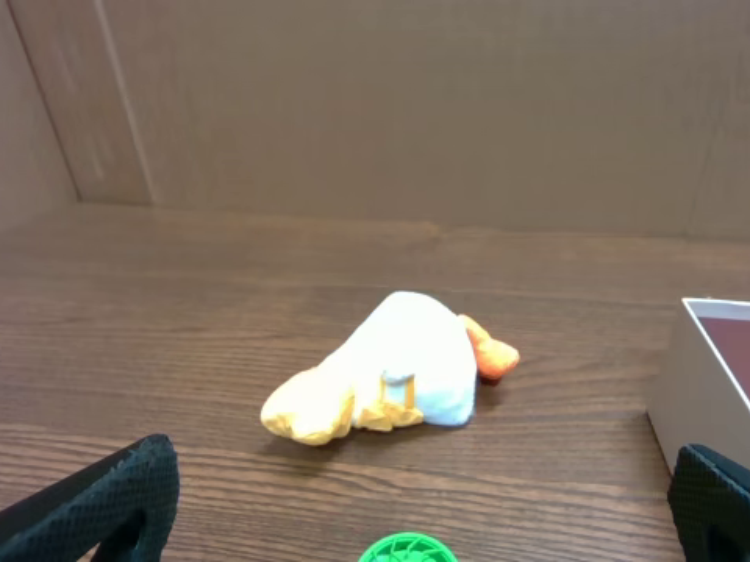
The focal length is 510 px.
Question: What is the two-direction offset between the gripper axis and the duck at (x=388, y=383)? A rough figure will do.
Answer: 23 mm to the left, then 112 mm down

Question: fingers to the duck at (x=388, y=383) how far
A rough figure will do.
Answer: 205 mm

